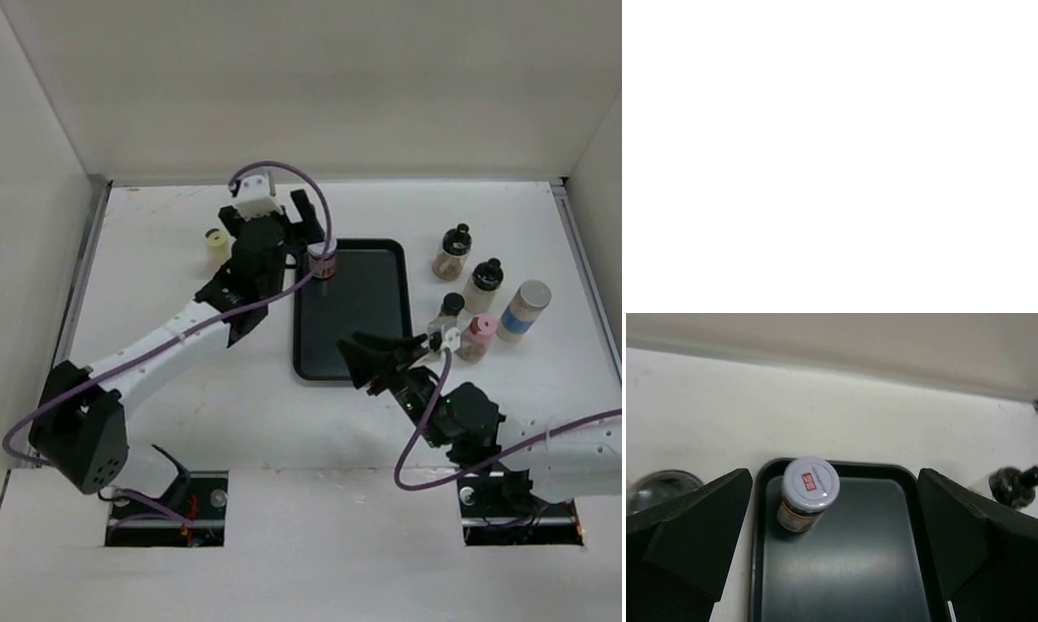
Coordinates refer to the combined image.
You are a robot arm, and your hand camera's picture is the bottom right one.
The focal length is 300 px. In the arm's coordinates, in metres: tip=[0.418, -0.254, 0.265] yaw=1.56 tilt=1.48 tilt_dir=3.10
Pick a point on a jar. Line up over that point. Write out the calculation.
Jar: at (809, 492)
Going straight down, the gripper lands at: (768, 573)
Offset right in the picture: about 0.021 m
Offset up in the picture: about 0.063 m
Picture right, in the arm's axes = (cos(yaw), sin(yaw)) = (cos(1.56), sin(1.56)) = (0.011, 1.000)
Picture up, in the arm's axes = (-sin(yaw), cos(yaw)) = (-1.000, 0.011)
Move = offset right * picture right + offset up * picture up = 0.021 * (0.011, 1.000) + 0.063 * (-1.000, 0.011) = (-0.063, 0.022) m
Target = tip + move = (0.418, -0.254) + (-0.063, 0.022) = (0.355, -0.232) m
Distance to move = sqrt((-0.063)^2 + 0.022^2) = 0.067 m
Already lined up (within 0.02 m)? 0.067 >= 0.02, so no
